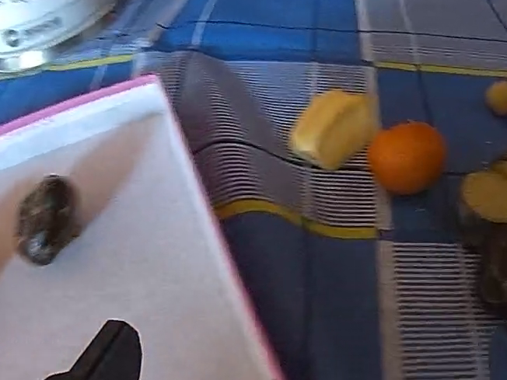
What depth does the camera see the dark brown wrinkled fruit near 47,223 at? -> It's roughly 8.1 inches from the lens.
Set the gripper width for the small orange near 405,156: how wide is it? -> Looks like 1.7 inches.
What's the distance to the small orange near 405,156 from the camera position? -> Depth: 9.4 inches.
